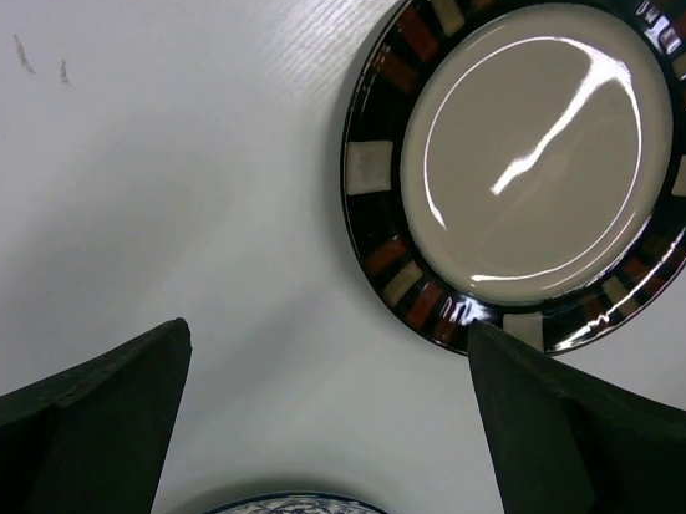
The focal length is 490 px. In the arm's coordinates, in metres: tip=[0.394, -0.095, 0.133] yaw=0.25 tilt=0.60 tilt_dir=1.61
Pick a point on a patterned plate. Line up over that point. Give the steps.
Patterned plate: pixel (670, 13)
Going straight down, the gripper lands at: (305, 244)
Gap right in the picture ≈ 0.185 m
Gap up in the picture ≈ 0.114 m
Picture right, in the arm's axes = (cos(yaw), sin(yaw)) = (cos(0.25), sin(0.25)) = (0.969, 0.247)
Picture up, in the arm's axes = (-sin(yaw), cos(yaw)) = (-0.247, 0.969)
Move = gap right · picture right + gap up · picture up = 0.185 · (0.969, 0.247) + 0.114 · (-0.247, 0.969) = (0.151, 0.156) m
Target = tip + move = (0.394, -0.095) + (0.151, 0.156) = (0.545, 0.061) m
Distance to move = √(0.151² + 0.156²) = 0.217 m
Already lined up (within 0.02 m)? 0.217 ≥ 0.02, so no
